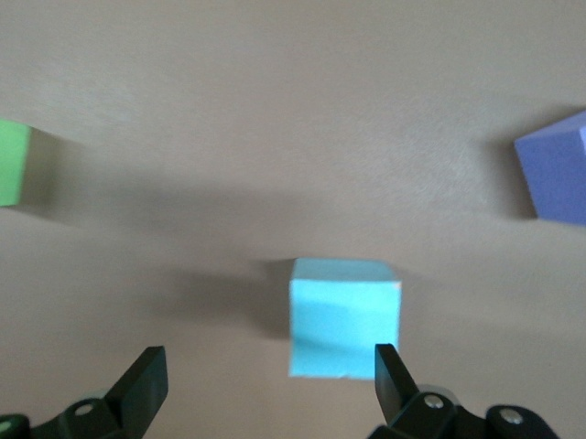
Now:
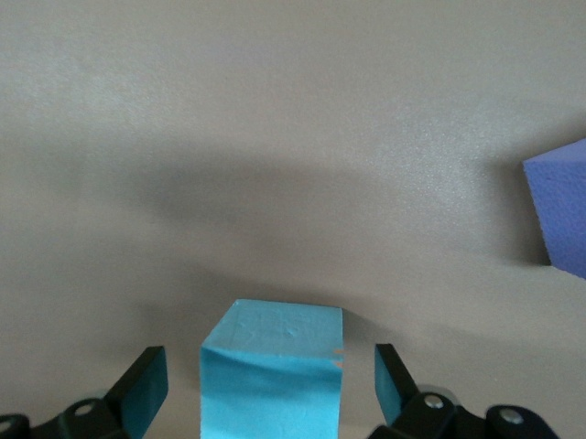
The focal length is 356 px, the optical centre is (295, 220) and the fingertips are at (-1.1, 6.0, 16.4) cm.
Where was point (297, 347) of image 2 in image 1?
[364, 278]
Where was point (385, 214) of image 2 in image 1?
[411, 186]
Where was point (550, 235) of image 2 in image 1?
[537, 193]
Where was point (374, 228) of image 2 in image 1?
[401, 198]
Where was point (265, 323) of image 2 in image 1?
[331, 268]
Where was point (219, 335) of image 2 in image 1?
[302, 275]
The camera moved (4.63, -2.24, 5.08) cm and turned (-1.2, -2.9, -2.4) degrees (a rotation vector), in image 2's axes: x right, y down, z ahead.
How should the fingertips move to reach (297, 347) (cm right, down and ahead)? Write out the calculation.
In image 1: (364, 278)
Lens distortion: small
Without the rotation = (364, 278) rotated by (1.2, 2.9, 2.4) degrees = (380, 274)
Shift in x = 380 - 297 = 83 px
Pixels from centre = 380 - 295 = 85 px
Depth = (focal length * move right - pixels from centre * move ahead) / shift = (356 * 4.63 - 85 * 5.08) / 83 = (1648.28 - 431.8) / 83 = 1216.48 / 83 = 14.7 cm
Right of the camera = (x - centre x) * depth / focal length = (297 - 295) * 14.7 / 356 = 0.1 cm
Down from the camera = (y - centre y) * depth / focal length = (347 - 220) * 14.7 / 356 = 5.2 cm
From the fingertips = (right, down, depth) - fingertips = (0.1, 5.2, 14.7) - (-1.1, 6.0, 16.4) = (1.2, -0.8, -1.7) cm
Between the fingers? yes
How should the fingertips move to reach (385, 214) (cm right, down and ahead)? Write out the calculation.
In image 1: (411, 186)
Lens distortion: small
Without the rotation = (411, 186) rotated by (1.2, 2.9, 2.4) degrees = (433, 183)
Shift in x = 433 - 385 = 48 px
Pixels from centre = 433 - 295 = 138 px
Depth = (focal length * move right - pixels from centre * move ahead) / shift = (356 * 4.63 - 138 * 5.08) / 48 = (1648.28 - 701.04) / 48 = 947.24 / 48 = 19.7 cm
Right of the camera = (x - centre x) * depth / focal length = (385 - 295) * 19.7 / 356 = 5.0 cm
Down from the camera = (y - centre y) * depth / focal length = (214 - 220) * 19.7 / 356 = -0.3 cm
From the fingertips = (right, down, depth) - fingertips = (5.0, -0.3, 19.7) - (-1.1, 6.0, 16.4) = (6.1, -6.3, 3.3) cm
Between the fingers? no
